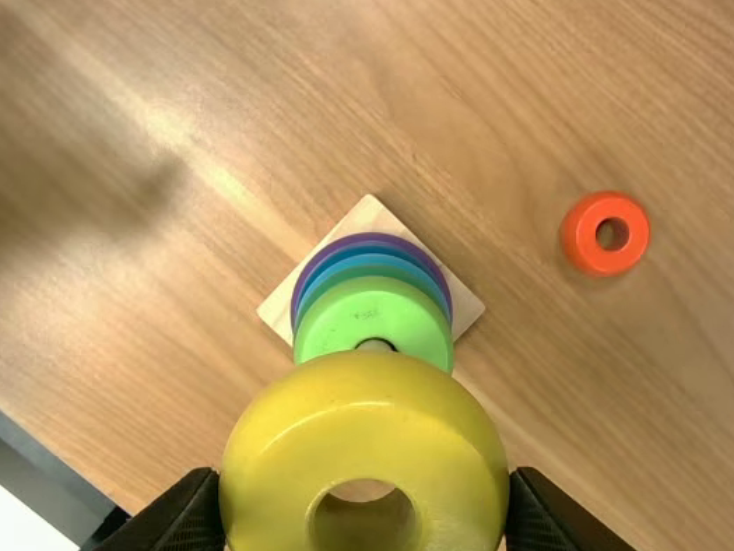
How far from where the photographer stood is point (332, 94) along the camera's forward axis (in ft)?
0.926

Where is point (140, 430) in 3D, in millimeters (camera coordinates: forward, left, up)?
(298, 127, -87)

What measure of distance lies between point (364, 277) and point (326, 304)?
17 millimetres

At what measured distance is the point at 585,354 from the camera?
0.299 m

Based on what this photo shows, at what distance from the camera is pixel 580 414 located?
0.302 m

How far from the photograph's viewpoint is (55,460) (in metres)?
0.333

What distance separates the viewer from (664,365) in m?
0.300

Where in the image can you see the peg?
(378, 347)

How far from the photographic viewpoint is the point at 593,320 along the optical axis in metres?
0.297

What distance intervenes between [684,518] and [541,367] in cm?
12.9

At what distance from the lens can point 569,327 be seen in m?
0.297

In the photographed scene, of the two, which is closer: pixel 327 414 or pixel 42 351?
pixel 327 414

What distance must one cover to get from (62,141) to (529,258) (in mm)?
253

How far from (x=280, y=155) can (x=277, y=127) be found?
0.014 m

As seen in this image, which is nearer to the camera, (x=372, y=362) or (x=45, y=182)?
(x=372, y=362)

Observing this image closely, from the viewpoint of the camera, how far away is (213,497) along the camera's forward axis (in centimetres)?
8.9

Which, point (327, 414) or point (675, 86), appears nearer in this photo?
point (327, 414)

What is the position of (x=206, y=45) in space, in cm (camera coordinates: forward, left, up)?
(27.9, 8.1, 11.7)
